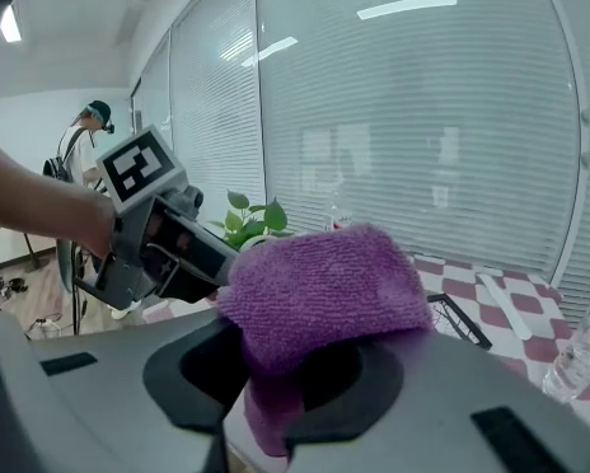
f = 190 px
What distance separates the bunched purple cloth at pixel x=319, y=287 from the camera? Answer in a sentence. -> Measured from the camera, the bunched purple cloth at pixel x=319, y=287 is 0.067 m away.
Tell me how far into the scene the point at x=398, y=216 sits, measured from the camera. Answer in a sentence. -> The camera is separated from the point at x=398, y=216 by 0.577 m.
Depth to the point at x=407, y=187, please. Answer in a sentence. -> Looking through the camera, the point at x=407, y=187 is about 0.529 m away.
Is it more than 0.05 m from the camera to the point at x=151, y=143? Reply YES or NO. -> YES
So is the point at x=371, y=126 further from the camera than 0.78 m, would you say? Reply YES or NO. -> NO
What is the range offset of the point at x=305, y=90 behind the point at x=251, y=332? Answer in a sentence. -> The point at x=305, y=90 sits deeper in the scene than the point at x=251, y=332, by 0.512 m.
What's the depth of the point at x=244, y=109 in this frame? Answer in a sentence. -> The camera sees the point at x=244, y=109 at a depth of 0.760 m.
